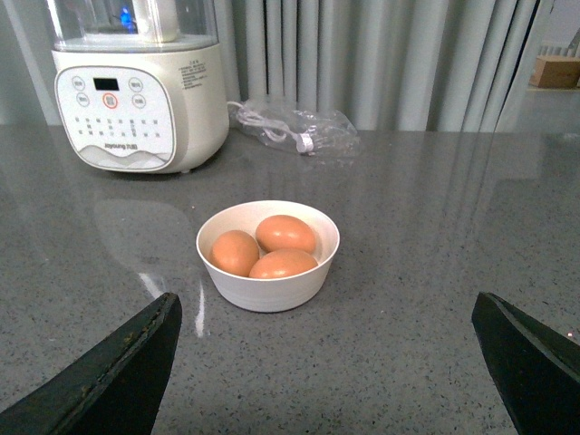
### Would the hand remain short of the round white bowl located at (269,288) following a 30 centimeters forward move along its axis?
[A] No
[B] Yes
A

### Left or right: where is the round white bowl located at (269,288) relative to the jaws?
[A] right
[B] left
B

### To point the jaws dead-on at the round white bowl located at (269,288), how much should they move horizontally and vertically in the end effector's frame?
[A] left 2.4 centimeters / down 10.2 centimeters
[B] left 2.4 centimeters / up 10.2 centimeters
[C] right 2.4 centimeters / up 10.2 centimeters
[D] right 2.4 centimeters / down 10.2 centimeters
A

